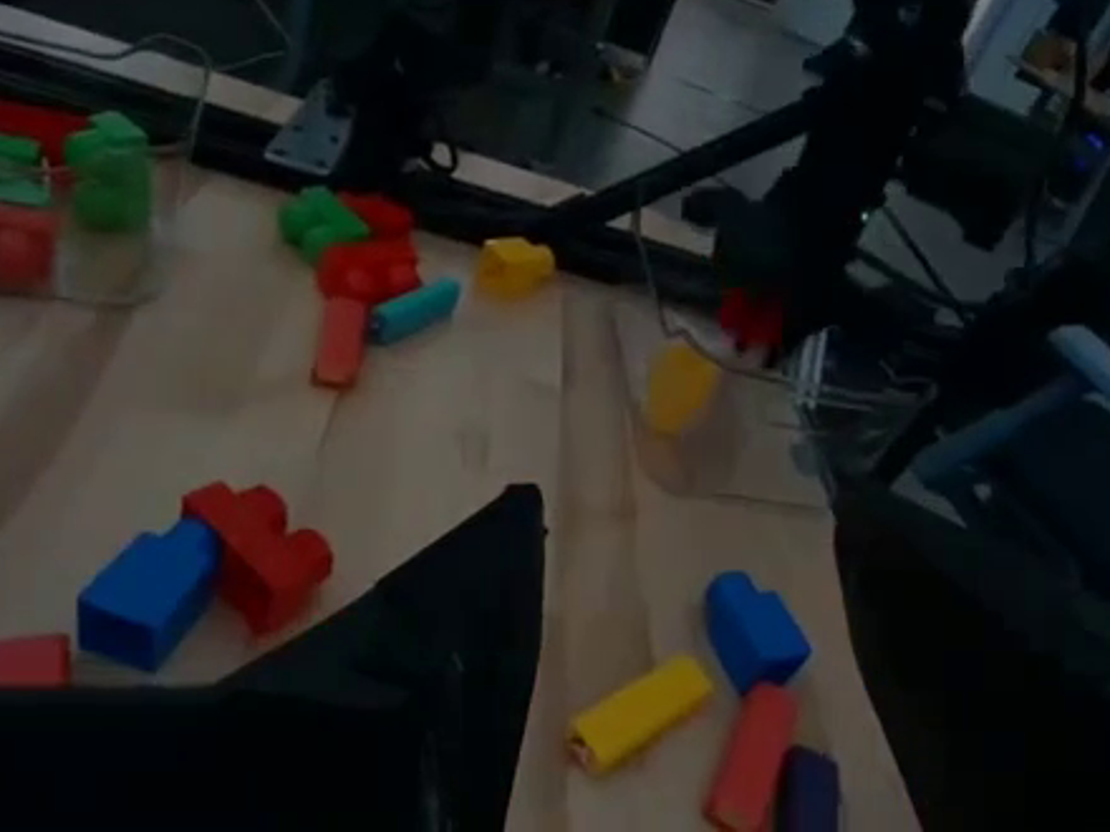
Input: Please check if the blue brick near x=147, y=596's width goes beyond 2.4in. Write 1 for yes and 0 for no.
Output: 0
